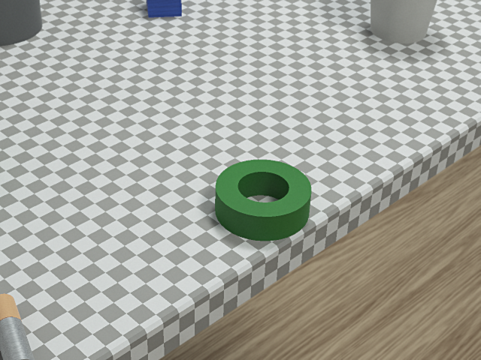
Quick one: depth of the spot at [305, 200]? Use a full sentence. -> The spot at [305, 200] has a depth from the camera of 516 mm.
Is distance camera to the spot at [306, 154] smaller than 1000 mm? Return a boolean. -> true
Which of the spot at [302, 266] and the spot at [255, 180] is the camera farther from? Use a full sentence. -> Ranking the spot at [302, 266] and the spot at [255, 180] by depth, the farther comes out as the spot at [302, 266].
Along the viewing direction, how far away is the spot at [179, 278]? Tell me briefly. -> The spot at [179, 278] is at a depth of 485 mm.
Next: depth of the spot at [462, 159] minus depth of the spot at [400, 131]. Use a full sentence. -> Subtracting the depth of the spot at [400, 131] from that of the spot at [462, 159] gives 1466 mm.
